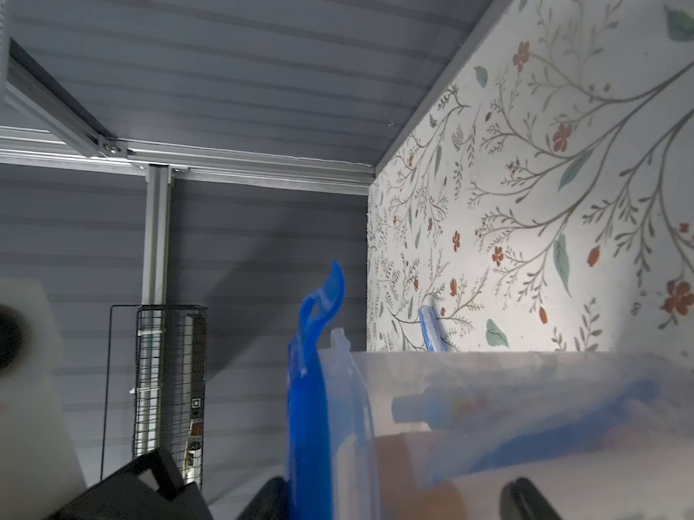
Prompt: If you measured from the camera, would the spot at column 230, row 138 or the spot at column 71, row 14 be closer?
Response: The spot at column 71, row 14.

Prompt: How far back is the spot at column 396, row 49 relative to the spot at column 496, row 217, as seen by the camera?
Response: 139 millimetres.

Prompt: Give me the range from the camera to the spot at column 292, row 462.
Response: 86 millimetres.

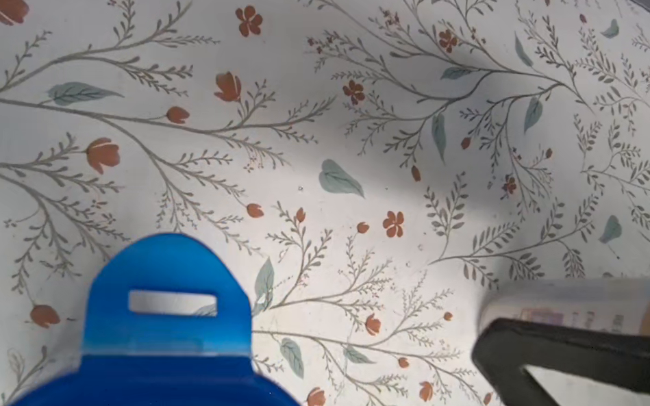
Prompt: If you measured from the camera, would the spot at column 145, row 207 or the spot at column 348, row 44 be closer?
Response: The spot at column 145, row 207.

Prompt: How far back is the spot at column 298, row 24 relative to the spot at column 46, row 74, as seen by the camera?
Response: 67 millimetres.

Prompt: Give me the range from the camera to the spot at column 106, row 19.
Response: 227 millimetres.

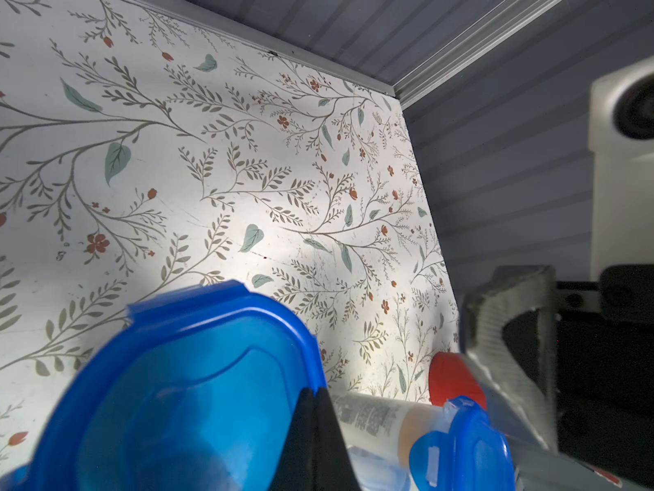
Prompt: If you measured from the camera, would the spot at column 88, row 187 or the spot at column 527, row 212 be closer?
Response: The spot at column 88, row 187.

Prompt: How far back is the spot at column 144, row 291 relative to the spot at column 30, row 404, as seen by the camera?
Response: 49 millimetres.

Prompt: Give me the range from the camera to the spot at column 283, row 95.
Response: 327 millimetres.

